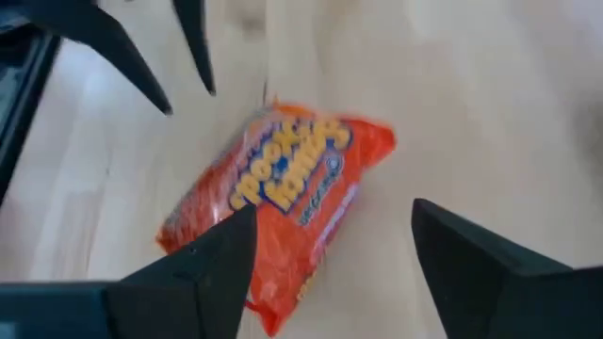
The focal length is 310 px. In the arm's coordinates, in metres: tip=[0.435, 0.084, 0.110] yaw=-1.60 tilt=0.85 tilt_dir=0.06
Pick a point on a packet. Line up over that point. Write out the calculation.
Packet: at (283, 197)
Spot straight below the gripper: (332, 270)
Error right in the picture ~ -0.026 m
Error up in the picture ~ 0.035 m
Picture right, in the arm's axes = (cos(yaw), sin(yaw)) = (cos(-1.60), sin(-1.60)) = (-0.029, -1.000)
Picture up, in the arm's axes = (-sin(yaw), cos(yaw)) = (1.000, -0.029)
Move = error right * picture right + error up * picture up = -0.026 * (-0.029, -1.000) + 0.035 * (1.000, -0.029) = (0.036, 0.025) m
Target = tip + move = (0.435, 0.084) + (0.036, 0.025) = (0.471, 0.109) m
Length of the move = sqrt(0.036**2 + 0.025**2) = 0.044 m
Already lined up (within 0.02 m)? 0.044 >= 0.02, so no
